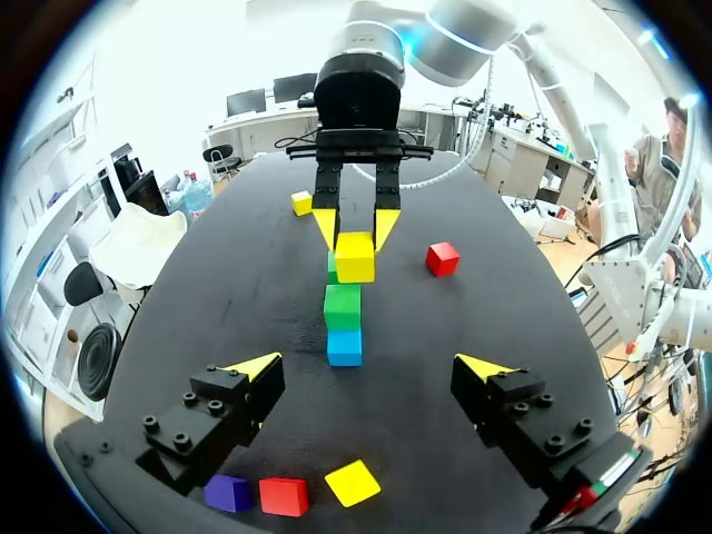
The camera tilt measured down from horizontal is 45°.
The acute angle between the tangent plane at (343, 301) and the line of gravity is 89°.
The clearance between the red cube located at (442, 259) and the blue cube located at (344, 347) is 13.5 centimeters.
